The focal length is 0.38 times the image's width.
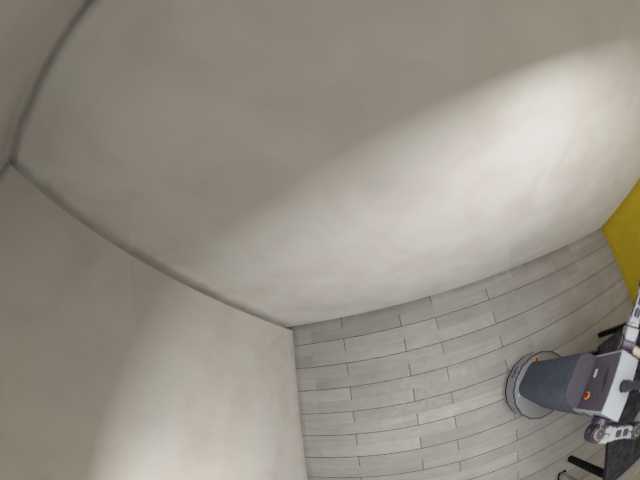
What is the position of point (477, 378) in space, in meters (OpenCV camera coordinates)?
(1.378, 1.211, 1.560)

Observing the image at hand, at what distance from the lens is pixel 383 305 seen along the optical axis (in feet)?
6.987

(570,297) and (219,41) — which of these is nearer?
(219,41)

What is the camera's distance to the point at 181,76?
0.413 m

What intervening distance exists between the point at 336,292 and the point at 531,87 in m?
1.595

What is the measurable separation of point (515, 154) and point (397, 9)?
723 mm

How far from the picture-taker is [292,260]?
121.0 cm

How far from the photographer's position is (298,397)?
6.663 feet

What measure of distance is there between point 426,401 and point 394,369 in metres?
0.434

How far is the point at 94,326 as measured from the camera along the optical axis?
0.633 m

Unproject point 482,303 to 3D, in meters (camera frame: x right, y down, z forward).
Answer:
(1.523, 0.595, 1.862)

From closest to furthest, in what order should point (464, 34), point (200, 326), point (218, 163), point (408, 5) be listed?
point (408, 5) < point (464, 34) < point (218, 163) < point (200, 326)

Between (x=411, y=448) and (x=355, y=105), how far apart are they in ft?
8.020

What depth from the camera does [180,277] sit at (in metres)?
1.266

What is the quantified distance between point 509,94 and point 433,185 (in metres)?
0.451

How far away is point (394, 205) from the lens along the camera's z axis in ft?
3.015

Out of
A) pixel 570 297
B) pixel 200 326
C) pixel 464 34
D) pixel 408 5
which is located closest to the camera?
pixel 408 5

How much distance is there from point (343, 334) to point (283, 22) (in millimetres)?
2332

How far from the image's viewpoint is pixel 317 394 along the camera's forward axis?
6.542 ft

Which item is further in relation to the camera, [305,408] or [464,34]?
[305,408]

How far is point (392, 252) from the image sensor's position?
1.253 m

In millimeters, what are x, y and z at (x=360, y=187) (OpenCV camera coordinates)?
(140, -182, 818)

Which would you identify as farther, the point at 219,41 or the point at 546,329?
the point at 546,329
